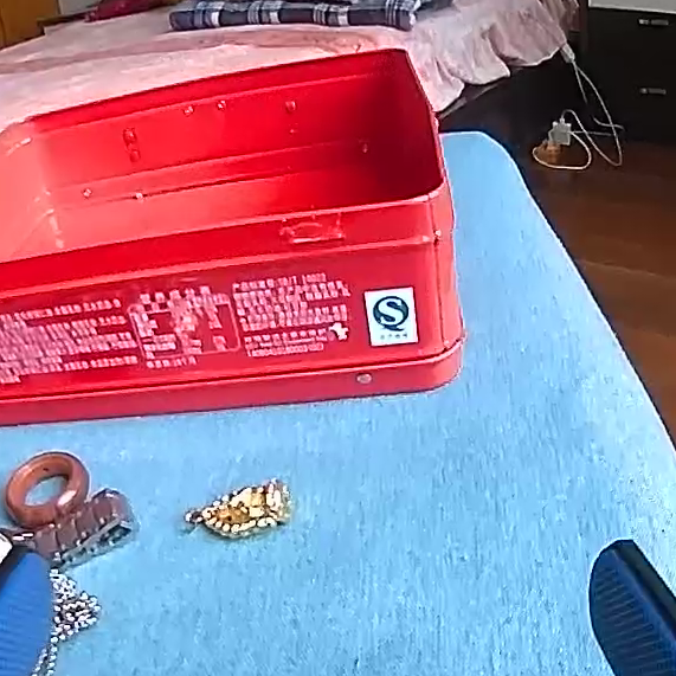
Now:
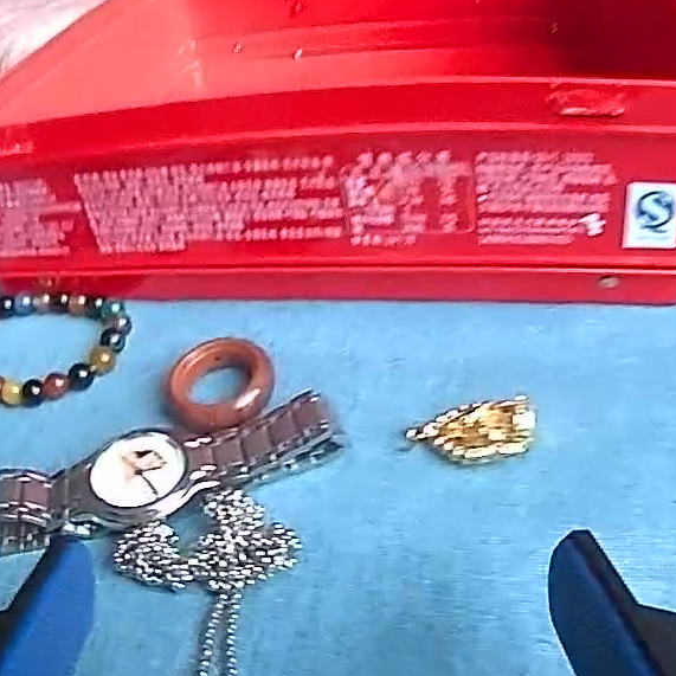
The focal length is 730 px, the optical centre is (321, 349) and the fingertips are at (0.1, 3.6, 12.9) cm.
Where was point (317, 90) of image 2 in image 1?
[99, 244]
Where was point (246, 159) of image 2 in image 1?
[57, 305]
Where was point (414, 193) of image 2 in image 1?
[188, 322]
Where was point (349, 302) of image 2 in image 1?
[155, 415]
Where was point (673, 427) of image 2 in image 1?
[415, 494]
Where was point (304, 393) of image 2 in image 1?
[102, 491]
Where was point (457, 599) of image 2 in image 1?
[222, 642]
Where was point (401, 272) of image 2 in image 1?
[195, 387]
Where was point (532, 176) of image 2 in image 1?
[280, 298]
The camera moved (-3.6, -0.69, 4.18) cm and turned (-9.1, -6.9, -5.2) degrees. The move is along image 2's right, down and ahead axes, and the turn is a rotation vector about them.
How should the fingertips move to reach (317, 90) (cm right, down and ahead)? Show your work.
In image 1: (99, 244)
Lens distortion: too large to triangulate
Depth by eye: about 17.1 cm
Right of the camera: about -0.1 cm
Down from the camera: about -6.3 cm
From the fingertips = (right, down, depth) - fingertips = (-0.1, -6.3, 17.1) - (0.1, 3.6, 12.9) = (-0.2, -9.9, 4.2) cm
Between the fingers? no
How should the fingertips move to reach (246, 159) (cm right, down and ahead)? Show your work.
In image 1: (57, 305)
Lens distortion: too large to triangulate
Depth by eye: about 18.9 cm
Right of the camera: about -2.0 cm
Down from the camera: about -5.1 cm
From the fingertips = (right, down, depth) - fingertips = (-2.0, -5.1, 18.9) - (0.1, 3.6, 12.9) = (-2.1, -8.7, 6.0) cm
Between the fingers? no
